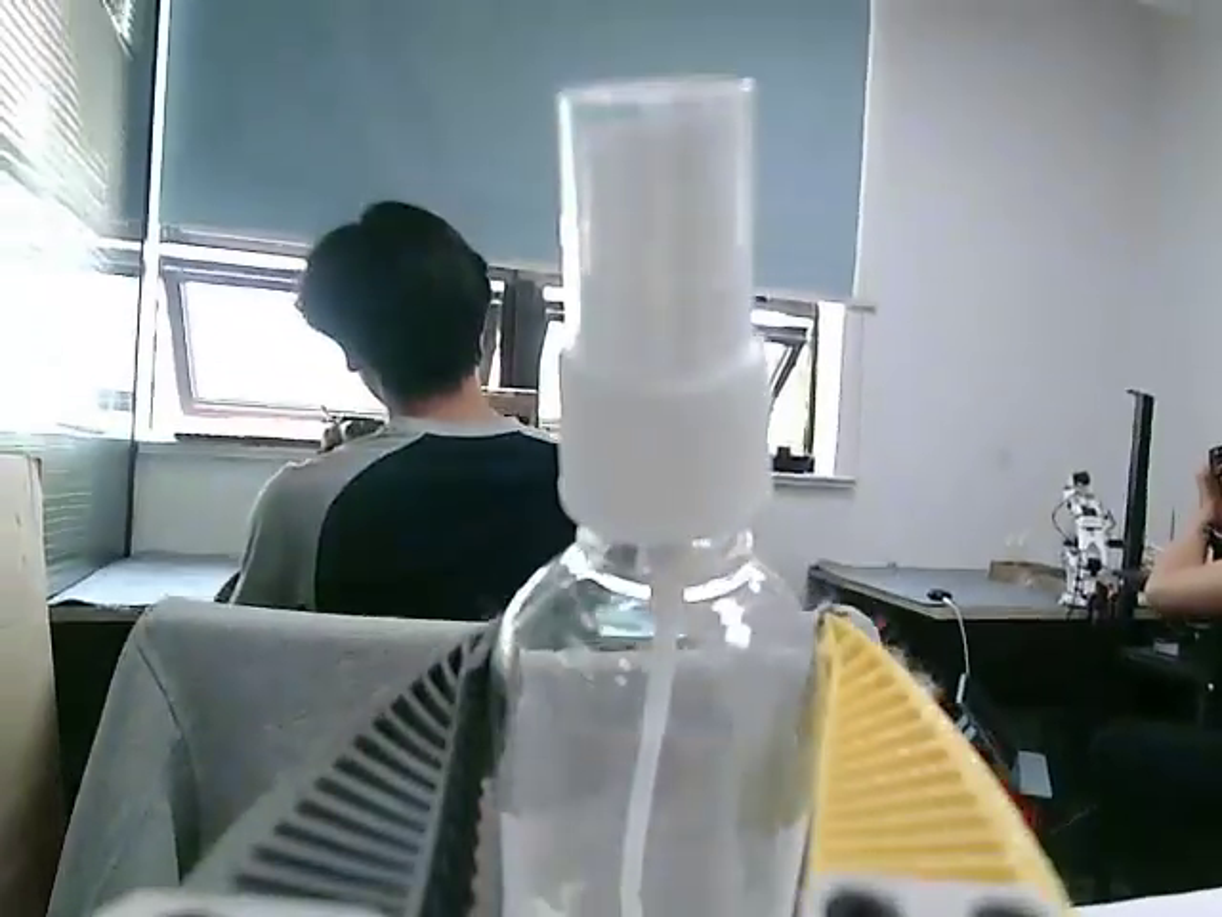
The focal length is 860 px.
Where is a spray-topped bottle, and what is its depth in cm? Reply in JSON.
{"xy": [655, 660], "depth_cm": 9.9}
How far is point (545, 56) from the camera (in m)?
2.49
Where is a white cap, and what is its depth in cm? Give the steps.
Position in the image: (663, 371)
Edges: (665, 83), (665, 543)
Size in pixels = 543 - 83 = 460 px
Real size ≈ 4.8 cm
Distance from the camera = focal length × real size / size in pixels = 860 × 4.8 / 460 = 9.0 cm
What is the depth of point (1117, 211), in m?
3.09
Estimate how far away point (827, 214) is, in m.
2.85
